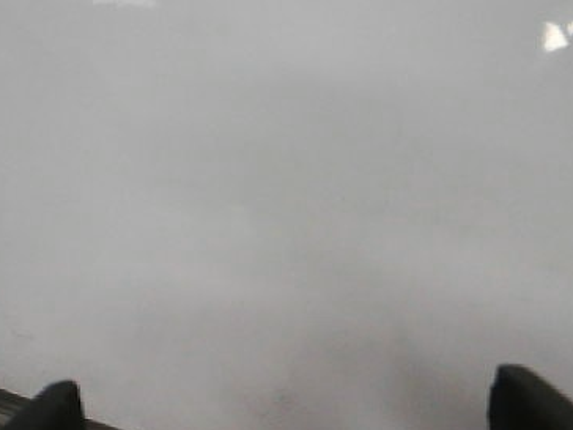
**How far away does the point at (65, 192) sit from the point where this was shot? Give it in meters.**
0.229 meters

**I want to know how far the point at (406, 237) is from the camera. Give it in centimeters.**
19.1 centimeters

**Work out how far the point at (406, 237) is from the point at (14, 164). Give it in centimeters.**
12.1 centimeters

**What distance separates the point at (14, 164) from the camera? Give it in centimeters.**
23.3 centimeters

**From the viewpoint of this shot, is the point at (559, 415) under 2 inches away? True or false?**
False

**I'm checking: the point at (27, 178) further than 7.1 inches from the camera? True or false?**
True

